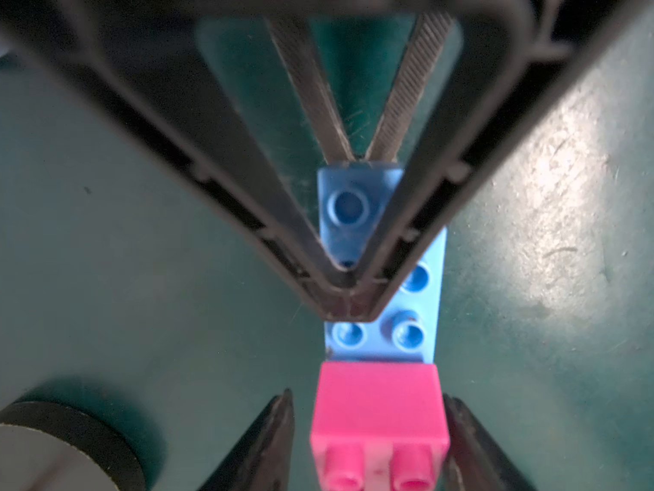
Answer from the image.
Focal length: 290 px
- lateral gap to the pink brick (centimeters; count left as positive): -0.2
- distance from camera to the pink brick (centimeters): 6.5
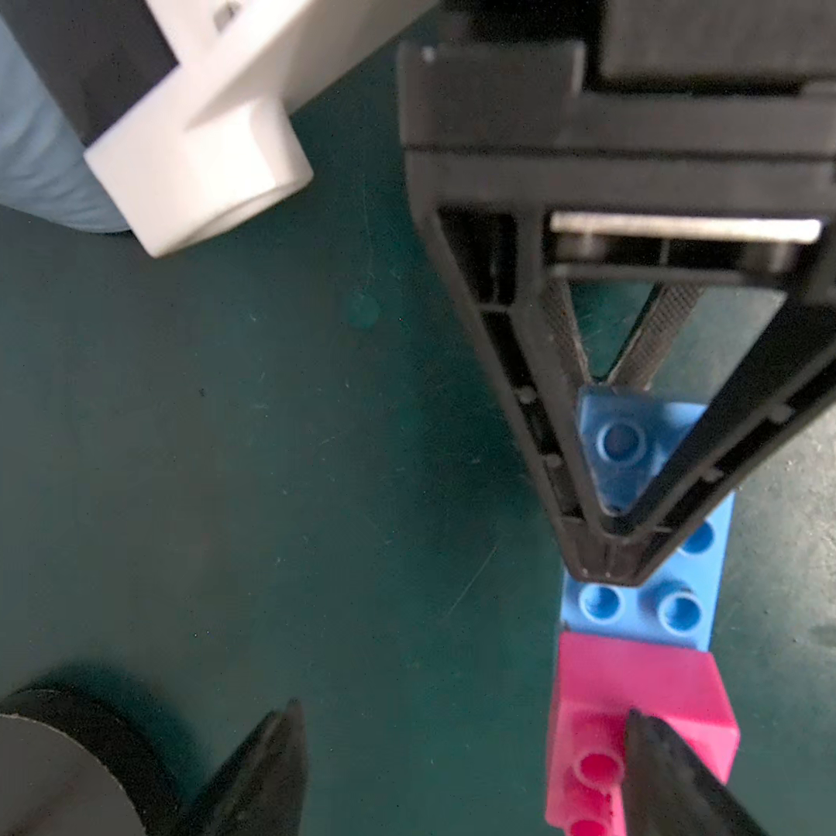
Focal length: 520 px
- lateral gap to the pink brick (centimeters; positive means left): -2.8
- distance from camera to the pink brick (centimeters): 10.0
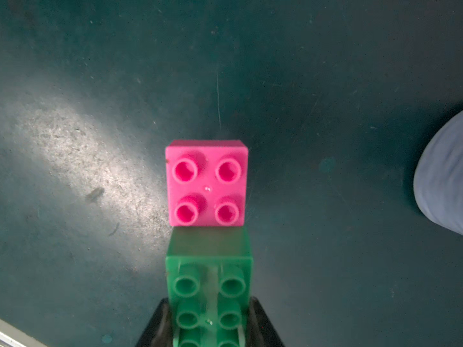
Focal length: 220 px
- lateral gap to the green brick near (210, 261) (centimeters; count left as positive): -0.3
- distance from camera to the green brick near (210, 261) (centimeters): 7.9
